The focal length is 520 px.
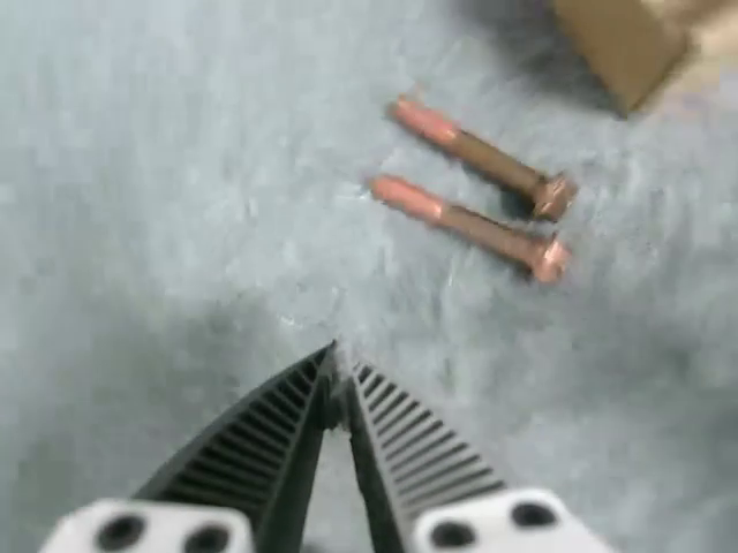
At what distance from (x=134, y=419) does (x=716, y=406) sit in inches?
8.38

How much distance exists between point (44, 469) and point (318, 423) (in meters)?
0.176

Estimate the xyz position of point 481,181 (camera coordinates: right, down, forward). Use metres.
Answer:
(0.041, -0.035, 0.190)

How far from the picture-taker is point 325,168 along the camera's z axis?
20.4cm

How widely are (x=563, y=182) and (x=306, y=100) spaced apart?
0.341 feet

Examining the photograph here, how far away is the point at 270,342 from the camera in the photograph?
203mm

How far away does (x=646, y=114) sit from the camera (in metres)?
0.180

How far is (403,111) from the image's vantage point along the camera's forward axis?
0.196m

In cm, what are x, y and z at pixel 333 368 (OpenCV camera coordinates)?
(-0.8, 2.1, 12.1)

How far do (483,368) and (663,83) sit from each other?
0.106 metres

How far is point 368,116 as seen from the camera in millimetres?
202

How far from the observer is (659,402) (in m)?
0.169

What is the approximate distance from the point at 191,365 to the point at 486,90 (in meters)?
0.156

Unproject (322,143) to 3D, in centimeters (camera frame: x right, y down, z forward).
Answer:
(-1.8, -5.3, 20.6)

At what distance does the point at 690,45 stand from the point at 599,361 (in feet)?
0.319

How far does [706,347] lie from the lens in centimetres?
16.8

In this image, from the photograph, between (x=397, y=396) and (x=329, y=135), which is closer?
(x=397, y=396)

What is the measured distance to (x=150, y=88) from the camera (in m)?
0.224

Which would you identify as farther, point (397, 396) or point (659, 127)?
point (659, 127)

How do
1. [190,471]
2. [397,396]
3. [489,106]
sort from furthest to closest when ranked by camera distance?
[489,106] > [397,396] > [190,471]

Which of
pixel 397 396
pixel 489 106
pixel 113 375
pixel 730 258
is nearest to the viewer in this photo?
pixel 397 396

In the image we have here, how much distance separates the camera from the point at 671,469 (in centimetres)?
16.6

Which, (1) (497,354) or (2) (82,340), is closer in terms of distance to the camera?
(1) (497,354)
